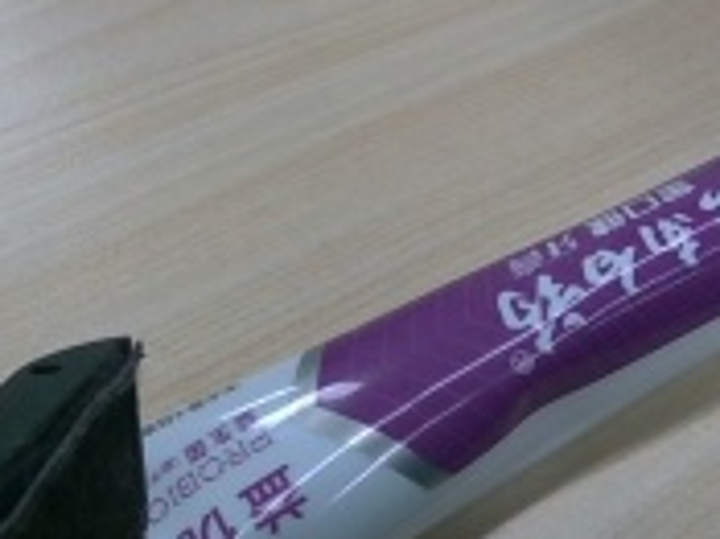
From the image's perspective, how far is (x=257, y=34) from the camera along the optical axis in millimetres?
221

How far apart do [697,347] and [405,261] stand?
5.7 centimetres

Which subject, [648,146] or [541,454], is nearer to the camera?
[541,454]

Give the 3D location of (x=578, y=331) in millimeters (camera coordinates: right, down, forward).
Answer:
(34, 10, 135)

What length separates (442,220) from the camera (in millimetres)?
181

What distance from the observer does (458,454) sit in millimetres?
128

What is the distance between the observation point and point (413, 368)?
0.13 meters

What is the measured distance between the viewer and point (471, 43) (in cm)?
21.9

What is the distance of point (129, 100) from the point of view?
0.20m

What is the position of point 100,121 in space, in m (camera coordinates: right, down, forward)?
(-0.056, -0.032, 0.201)

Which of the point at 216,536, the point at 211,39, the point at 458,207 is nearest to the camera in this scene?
the point at 216,536

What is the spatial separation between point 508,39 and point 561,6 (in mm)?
21

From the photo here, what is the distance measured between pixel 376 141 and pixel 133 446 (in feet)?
0.38

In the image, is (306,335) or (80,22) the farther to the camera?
(80,22)

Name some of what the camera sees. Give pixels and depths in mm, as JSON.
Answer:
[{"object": "tube", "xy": [520, 339], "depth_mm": 133}]

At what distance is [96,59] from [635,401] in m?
0.14

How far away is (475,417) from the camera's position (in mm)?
129

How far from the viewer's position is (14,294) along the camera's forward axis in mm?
169
